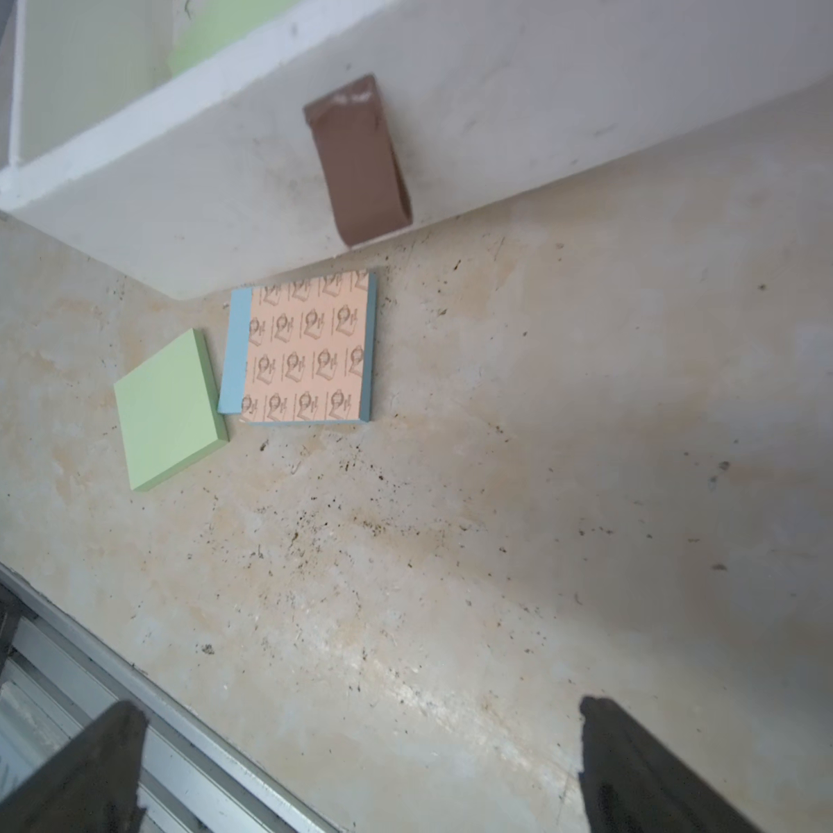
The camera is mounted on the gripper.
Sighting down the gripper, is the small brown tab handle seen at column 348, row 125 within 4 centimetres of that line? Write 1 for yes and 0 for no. 0
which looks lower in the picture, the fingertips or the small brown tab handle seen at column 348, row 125 the fingertips
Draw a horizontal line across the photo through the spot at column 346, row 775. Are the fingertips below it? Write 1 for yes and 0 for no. 0
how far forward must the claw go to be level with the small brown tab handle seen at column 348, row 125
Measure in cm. 7.8
